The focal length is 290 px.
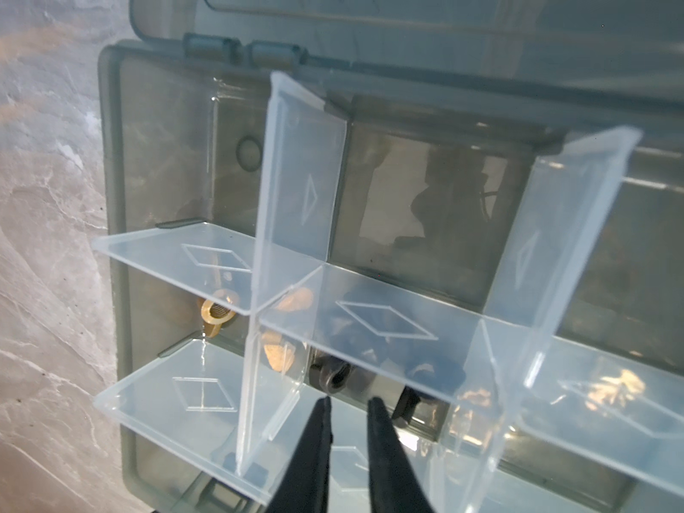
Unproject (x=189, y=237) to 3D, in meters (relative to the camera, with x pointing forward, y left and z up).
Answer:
(0.133, 0.069, 0.008)

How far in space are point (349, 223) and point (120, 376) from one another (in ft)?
0.404

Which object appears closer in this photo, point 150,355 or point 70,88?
point 150,355

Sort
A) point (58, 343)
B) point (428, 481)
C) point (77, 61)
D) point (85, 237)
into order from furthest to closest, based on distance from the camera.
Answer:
point (58, 343) > point (85, 237) > point (77, 61) > point (428, 481)

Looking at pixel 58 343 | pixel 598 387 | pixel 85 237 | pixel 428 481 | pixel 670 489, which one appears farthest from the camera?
pixel 58 343

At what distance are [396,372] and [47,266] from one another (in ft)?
0.931

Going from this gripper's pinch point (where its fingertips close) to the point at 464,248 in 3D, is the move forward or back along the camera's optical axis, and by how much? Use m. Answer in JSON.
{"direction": "forward", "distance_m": 0.021}

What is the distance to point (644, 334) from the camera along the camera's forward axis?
0.333 ft

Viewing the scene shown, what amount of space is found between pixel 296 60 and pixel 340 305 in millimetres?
73

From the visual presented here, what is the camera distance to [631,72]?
87 mm

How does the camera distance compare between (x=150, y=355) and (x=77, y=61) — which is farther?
(x=77, y=61)

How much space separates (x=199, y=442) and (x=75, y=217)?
179 millimetres

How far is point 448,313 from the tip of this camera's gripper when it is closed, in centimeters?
5.3

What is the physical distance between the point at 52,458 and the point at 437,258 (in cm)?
42.3

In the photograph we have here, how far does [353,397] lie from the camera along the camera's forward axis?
0.486 feet

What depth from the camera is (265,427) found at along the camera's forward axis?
0.122m

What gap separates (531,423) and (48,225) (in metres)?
0.303

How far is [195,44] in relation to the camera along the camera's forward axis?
8.8 cm

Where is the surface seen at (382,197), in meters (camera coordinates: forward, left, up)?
(0.123, -0.017, 0.024)

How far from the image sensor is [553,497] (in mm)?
124

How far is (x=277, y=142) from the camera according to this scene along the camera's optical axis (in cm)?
7.3

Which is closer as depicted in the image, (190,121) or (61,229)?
(190,121)

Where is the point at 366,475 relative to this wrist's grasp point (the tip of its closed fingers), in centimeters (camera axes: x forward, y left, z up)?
(2.0, -0.8, -3.3)

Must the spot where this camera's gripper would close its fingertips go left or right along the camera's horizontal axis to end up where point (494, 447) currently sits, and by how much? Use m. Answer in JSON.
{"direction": "right", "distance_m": 0.037}

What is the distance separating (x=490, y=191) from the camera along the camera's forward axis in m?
0.108

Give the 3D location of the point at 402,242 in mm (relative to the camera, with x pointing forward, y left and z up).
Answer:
(124, -26, 6)

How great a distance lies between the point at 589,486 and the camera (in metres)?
0.121
